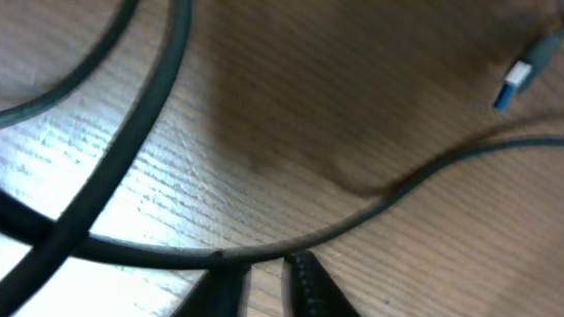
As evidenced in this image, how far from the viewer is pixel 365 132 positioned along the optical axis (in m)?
0.130

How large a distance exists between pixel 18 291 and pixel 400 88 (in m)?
0.162

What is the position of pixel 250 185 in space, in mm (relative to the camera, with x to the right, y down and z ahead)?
(-12, 10, 127)

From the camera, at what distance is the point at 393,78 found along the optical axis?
0.125 meters

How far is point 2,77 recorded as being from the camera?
3.90 inches

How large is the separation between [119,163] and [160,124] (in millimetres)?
20

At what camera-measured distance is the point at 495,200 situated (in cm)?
15.2

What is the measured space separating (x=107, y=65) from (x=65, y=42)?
0.045ft

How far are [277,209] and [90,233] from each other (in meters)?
0.070

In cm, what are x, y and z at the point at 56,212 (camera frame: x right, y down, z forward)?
(-8.1, 1.9, 11.5)

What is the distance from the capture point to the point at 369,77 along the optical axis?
0.123 m

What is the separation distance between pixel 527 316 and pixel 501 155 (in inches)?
3.79

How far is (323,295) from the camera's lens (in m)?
0.072

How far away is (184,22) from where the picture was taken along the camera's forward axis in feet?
0.345

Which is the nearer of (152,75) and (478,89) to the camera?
(152,75)

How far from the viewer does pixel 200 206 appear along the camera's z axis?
125 millimetres

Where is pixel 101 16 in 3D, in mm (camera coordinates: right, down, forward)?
(-56, -44, 100)

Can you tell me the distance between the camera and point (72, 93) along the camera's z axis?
4.12 inches

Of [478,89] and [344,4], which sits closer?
[344,4]

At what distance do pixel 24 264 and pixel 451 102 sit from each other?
0.567 ft
